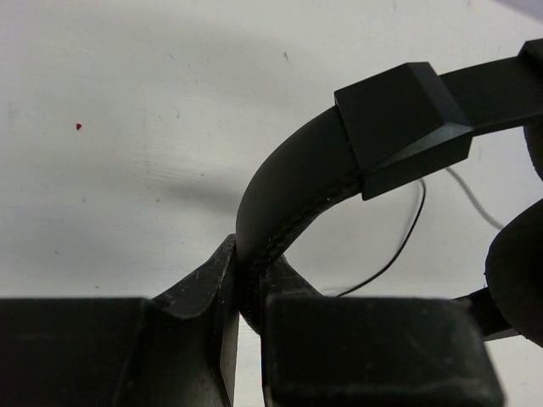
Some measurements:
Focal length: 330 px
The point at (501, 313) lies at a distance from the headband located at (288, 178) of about 14 cm.
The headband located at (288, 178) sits 9 cm from the camera.
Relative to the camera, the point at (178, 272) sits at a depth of 33 cm.
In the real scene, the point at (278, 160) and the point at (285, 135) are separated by 28 cm, point to point.
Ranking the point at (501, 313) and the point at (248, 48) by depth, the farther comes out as the point at (248, 48).
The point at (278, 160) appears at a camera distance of 10 cm.
